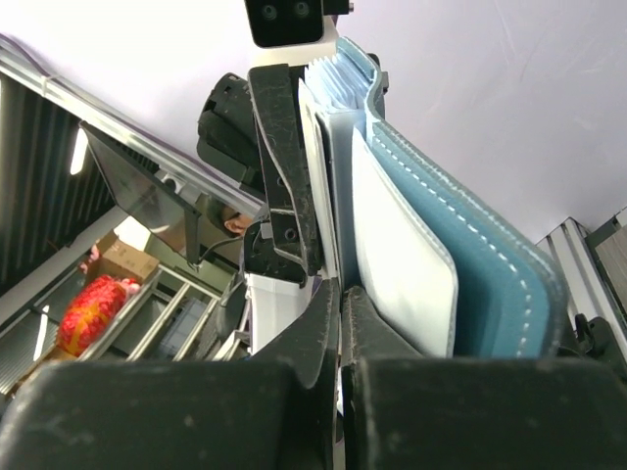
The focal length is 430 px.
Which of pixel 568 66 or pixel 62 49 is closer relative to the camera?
pixel 568 66

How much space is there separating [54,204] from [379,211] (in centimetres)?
412.8

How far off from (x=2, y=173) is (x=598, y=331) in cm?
339.7

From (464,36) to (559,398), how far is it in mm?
599

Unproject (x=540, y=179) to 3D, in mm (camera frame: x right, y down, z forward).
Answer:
(344, -84, 615)

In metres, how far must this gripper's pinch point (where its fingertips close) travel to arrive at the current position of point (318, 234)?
0.029

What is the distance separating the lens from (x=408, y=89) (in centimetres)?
59.2

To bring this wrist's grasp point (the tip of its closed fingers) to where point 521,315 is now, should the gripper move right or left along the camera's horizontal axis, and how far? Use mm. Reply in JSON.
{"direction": "right", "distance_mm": 31}

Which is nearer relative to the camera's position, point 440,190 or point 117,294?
point 440,190

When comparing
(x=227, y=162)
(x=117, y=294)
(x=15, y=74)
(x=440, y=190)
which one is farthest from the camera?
(x=117, y=294)

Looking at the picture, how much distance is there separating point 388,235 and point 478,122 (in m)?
0.549

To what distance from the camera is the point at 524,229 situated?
0.669 meters

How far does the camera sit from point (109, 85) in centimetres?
70.5

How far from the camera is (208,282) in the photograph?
4160 mm

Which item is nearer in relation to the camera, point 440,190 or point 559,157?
point 440,190

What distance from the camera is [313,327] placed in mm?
99

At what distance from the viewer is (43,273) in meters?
3.907

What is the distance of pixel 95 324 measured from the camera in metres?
3.423

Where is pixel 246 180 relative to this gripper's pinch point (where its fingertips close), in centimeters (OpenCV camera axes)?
(-6.2, -6.3, 19.4)

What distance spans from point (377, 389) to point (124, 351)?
415.1cm

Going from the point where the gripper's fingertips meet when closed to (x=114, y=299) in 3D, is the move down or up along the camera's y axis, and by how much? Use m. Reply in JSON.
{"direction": "down", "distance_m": 0.514}

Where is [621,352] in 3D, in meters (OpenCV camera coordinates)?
(0.332, 0.126, 0.425)

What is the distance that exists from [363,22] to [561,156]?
1.115ft

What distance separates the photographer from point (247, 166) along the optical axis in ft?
1.092

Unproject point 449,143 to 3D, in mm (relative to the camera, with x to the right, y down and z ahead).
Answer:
(204, -137, 621)

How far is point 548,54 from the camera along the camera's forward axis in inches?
20.52

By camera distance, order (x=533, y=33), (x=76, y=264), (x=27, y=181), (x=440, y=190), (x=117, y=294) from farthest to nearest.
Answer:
1. (x=76, y=264)
2. (x=117, y=294)
3. (x=27, y=181)
4. (x=533, y=33)
5. (x=440, y=190)
